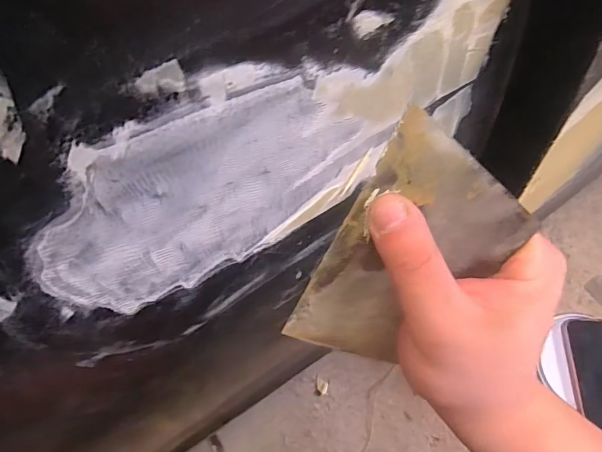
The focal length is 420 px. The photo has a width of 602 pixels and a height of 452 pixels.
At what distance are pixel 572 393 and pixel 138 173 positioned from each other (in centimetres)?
68.7

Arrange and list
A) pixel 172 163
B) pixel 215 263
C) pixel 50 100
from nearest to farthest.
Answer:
pixel 50 100
pixel 172 163
pixel 215 263

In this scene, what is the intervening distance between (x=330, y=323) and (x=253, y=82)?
152 mm

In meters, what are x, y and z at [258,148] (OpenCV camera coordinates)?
(-0.012, -0.022, 0.122)

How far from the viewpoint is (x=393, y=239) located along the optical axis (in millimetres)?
166

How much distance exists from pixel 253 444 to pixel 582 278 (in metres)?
0.731

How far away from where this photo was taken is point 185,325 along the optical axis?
17.1 centimetres

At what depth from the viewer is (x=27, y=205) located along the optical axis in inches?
3.89

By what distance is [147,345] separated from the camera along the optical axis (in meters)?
0.168

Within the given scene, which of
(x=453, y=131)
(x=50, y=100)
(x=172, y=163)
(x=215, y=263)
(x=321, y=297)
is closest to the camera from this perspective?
(x=50, y=100)

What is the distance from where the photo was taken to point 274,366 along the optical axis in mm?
416

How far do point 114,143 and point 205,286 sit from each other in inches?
2.84

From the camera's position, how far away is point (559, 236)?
0.886m

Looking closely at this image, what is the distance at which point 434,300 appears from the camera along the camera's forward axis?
0.161 meters

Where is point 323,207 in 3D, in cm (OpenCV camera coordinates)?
(0.9, -0.7, 16.2)

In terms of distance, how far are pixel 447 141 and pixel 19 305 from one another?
0.141 m

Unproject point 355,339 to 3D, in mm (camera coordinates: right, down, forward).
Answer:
(31, 63, 235)

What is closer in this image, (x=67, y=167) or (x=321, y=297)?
(x=67, y=167)

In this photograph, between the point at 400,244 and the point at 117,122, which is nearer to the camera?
the point at 117,122

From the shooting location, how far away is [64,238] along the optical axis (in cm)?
10.9

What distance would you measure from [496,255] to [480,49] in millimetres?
87

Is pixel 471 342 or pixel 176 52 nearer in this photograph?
pixel 176 52

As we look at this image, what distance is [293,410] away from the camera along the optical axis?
0.754 meters
